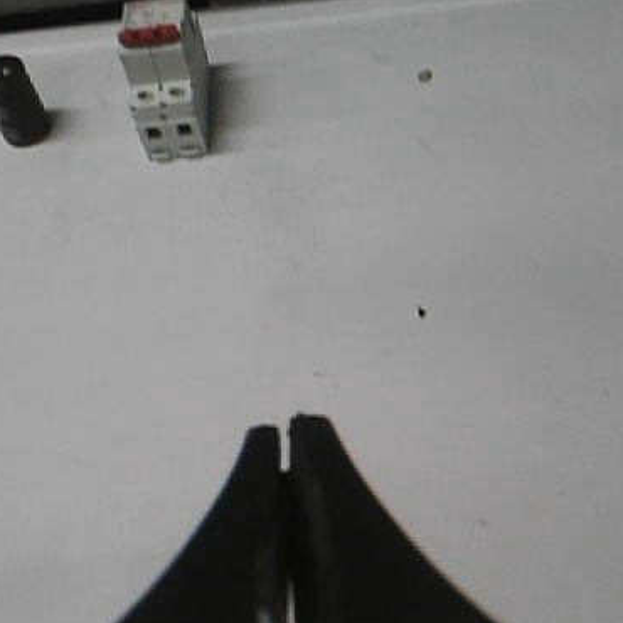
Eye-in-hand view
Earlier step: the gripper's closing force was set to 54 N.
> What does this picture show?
It shows a view past a dark gripper of a pale surface with a circuit breaker and a small black object near the top left.
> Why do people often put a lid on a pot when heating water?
A lid keeps heat in, so the water boils faster.
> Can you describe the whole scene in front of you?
A pale, mostly empty surface with a few small marks stretches out below my dark gripper fingers. Near the top left there is a light-coloured circuit breaker with a red switch, and a small black cylindrical object sits to its left.
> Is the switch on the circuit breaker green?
No, it's red.
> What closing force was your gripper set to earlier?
The closing force was set to 54 N.
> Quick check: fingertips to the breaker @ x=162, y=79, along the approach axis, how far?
~36.1 cm
